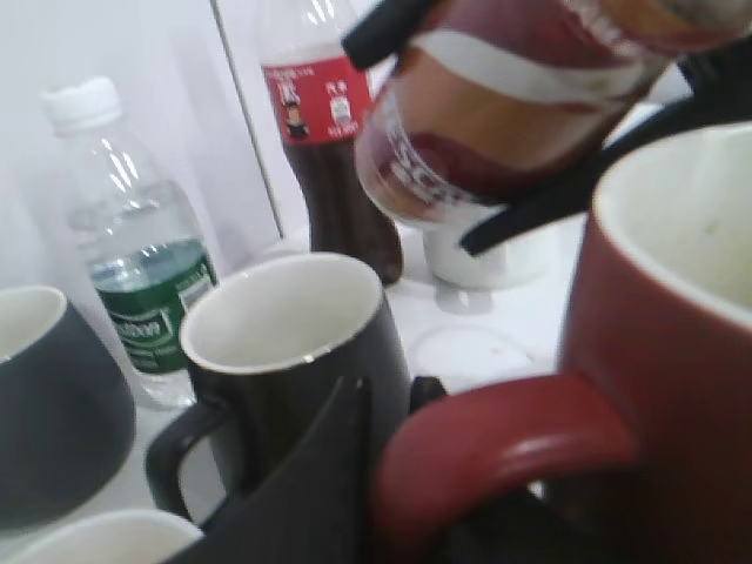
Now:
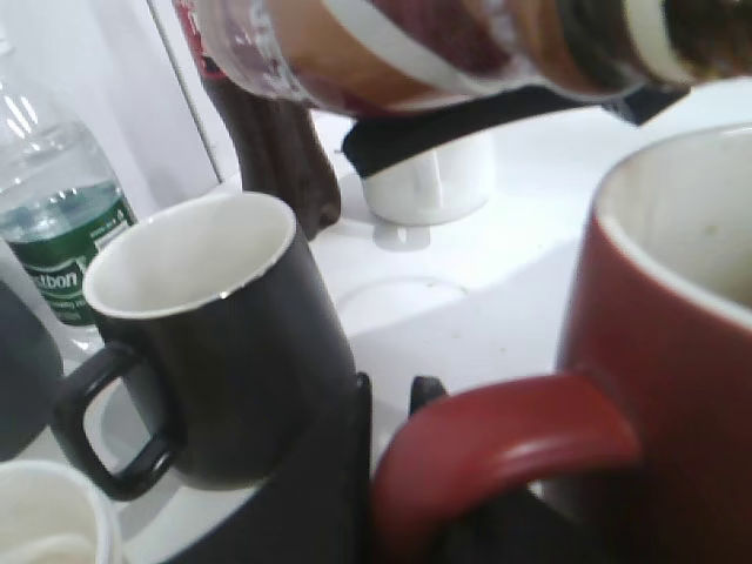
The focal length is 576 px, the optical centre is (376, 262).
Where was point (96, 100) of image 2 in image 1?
[179, 158]
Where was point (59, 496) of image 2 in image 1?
[164, 550]
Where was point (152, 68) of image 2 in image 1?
[230, 130]
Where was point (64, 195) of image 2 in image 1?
[155, 249]
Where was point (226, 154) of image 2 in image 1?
[290, 211]
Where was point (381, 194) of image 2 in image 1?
[445, 257]
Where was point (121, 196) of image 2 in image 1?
[205, 252]
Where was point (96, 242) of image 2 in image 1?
[181, 294]
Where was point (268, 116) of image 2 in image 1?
[342, 179]
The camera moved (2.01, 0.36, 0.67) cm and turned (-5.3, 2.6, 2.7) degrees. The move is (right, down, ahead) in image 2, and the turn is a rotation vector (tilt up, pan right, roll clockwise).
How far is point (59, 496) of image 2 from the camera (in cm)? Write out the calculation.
Match in image 1: (164, 550)
Lens distortion: small
Corrected for the turn = (164, 550) rotated by (5.3, -2.6, -2.7) degrees = (156, 500)
Disparity in x = 156 - 59 = 97 px
Pixels from centre = 156 - 376 = -220 px
Depth = (focal length * move right - pixels from centre * move ahead) / disparity = (576 * 2.01 - (-220) * 0.67) / 97 = (1157.76 - (-147.4)) / 97 = 1305.16 / 97 = 13.5 cm
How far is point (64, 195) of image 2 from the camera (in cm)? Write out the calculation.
Match in image 1: (155, 249)
Lens distortion: small
Corrected for the turn = (155, 249) rotated by (5.3, -2.6, -2.7) degrees = (121, 206)
Disparity in x = 121 - 64 = 57 px
Pixels from centre = 121 - 376 = -255 px
Depth = (focal length * move right - pixels from centre * move ahead) / disparity = (576 * 2.01 - (-255) * 0.67) / 57 = (1157.76 - (-170.85)) / 57 = 1328.61 / 57 = 23.3 cm
